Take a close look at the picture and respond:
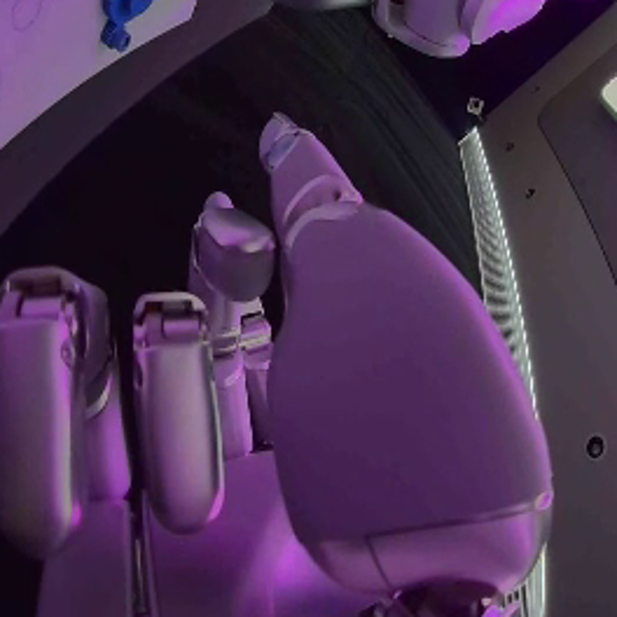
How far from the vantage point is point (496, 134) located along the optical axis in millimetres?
2230

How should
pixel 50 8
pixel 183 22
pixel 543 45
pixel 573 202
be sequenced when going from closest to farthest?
pixel 50 8
pixel 183 22
pixel 573 202
pixel 543 45

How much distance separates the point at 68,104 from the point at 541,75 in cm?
316.0

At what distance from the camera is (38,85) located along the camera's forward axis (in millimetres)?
161

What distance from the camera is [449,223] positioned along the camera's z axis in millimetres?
1821

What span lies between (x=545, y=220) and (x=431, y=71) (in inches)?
54.76

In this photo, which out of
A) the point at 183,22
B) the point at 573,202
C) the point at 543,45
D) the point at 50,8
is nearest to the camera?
the point at 50,8

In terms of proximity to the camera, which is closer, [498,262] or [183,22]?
[183,22]

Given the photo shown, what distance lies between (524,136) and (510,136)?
0.139 meters

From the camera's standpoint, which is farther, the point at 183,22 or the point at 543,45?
the point at 543,45

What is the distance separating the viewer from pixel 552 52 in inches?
72.87

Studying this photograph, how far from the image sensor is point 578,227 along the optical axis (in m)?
1.388

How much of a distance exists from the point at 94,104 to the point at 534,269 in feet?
6.689

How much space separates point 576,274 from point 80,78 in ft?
6.508

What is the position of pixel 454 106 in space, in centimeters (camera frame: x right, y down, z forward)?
(129.8, -139.0, 235.0)

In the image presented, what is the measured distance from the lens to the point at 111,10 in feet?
0.560

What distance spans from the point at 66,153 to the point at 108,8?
169mm

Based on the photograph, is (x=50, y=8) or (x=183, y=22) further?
(x=183, y=22)

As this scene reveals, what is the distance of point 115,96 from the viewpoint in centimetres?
30.7

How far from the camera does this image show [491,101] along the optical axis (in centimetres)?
225.9

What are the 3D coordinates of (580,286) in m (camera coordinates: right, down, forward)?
(1.420, -0.051, 1.286)

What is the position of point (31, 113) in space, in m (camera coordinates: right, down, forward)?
(-0.224, -0.119, 0.173)

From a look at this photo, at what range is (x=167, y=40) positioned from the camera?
333 mm
